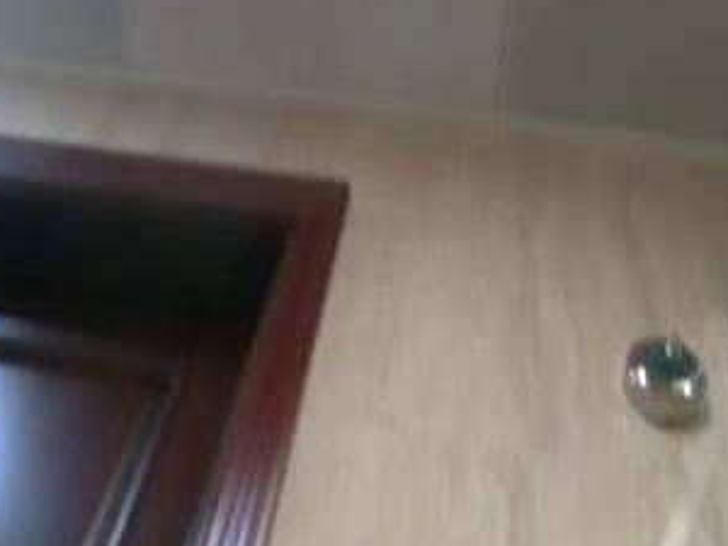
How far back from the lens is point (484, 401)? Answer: Approx. 34.3 in.
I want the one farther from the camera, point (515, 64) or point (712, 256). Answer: Point (515, 64).
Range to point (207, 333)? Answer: Approx. 43.3 in.
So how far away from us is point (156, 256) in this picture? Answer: Approx. 44.0 in.
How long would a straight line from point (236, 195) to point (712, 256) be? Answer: Approx. 26.1 in.
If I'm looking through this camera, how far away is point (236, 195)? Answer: Approx. 43.7 in.
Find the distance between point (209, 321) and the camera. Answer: Approx. 44.0 in.
